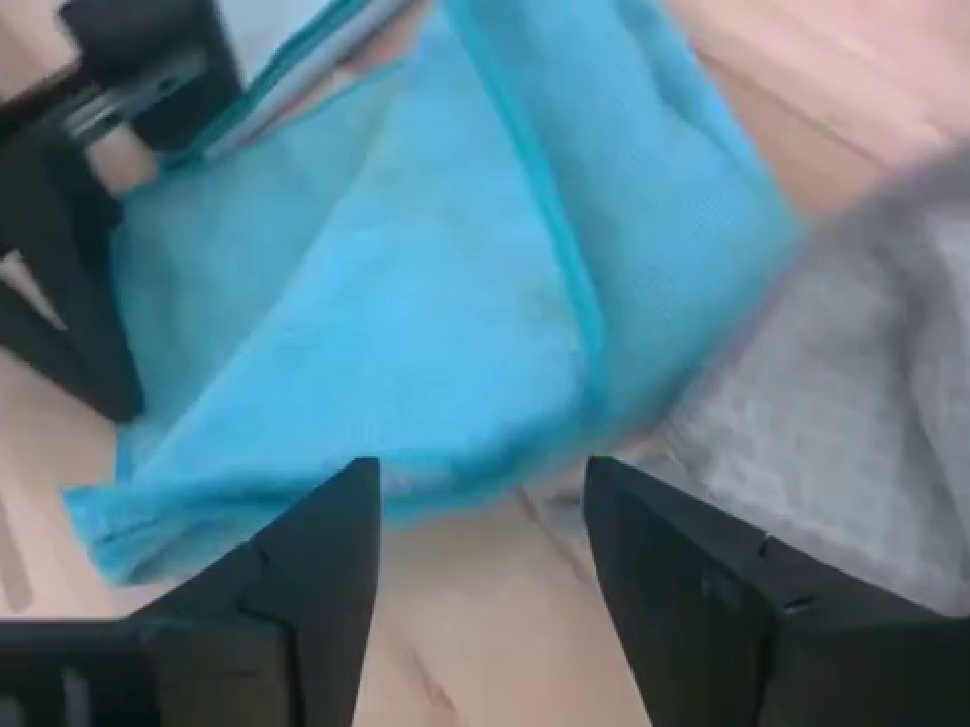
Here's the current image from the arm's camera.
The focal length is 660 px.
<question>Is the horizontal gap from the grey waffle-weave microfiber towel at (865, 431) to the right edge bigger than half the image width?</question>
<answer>No.</answer>
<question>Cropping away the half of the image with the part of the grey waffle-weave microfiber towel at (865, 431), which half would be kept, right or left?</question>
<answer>Left.</answer>
